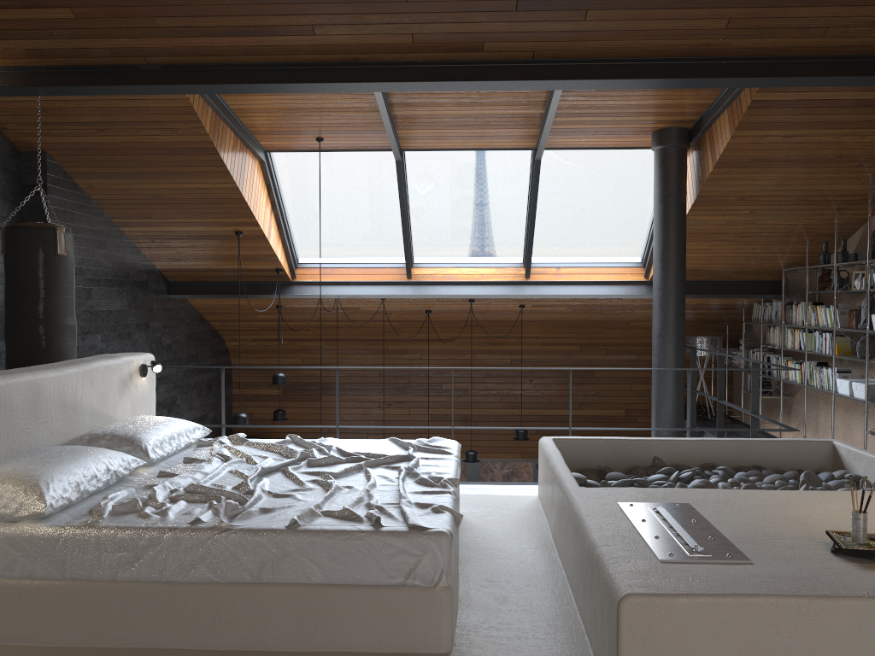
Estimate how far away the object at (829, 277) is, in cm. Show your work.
Endpoints: (817, 279), (850, 279)
Real size ~ 30.4 cm
Size in pixels = 850 - 817 = 33 px
Focal length ~ 760 px
Distance = focal length * real size / size in pixels = 760 * 30.4 / 33 = 700.1 cm
